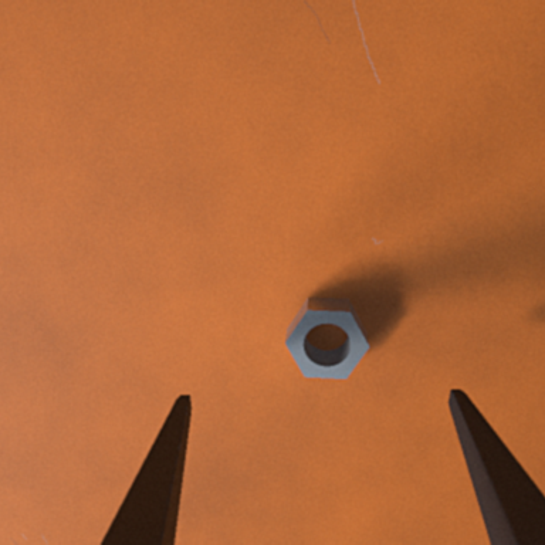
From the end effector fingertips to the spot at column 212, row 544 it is 0.08 m.
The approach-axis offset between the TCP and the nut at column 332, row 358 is 0.02 m.
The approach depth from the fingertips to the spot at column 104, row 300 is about 0.03 m.
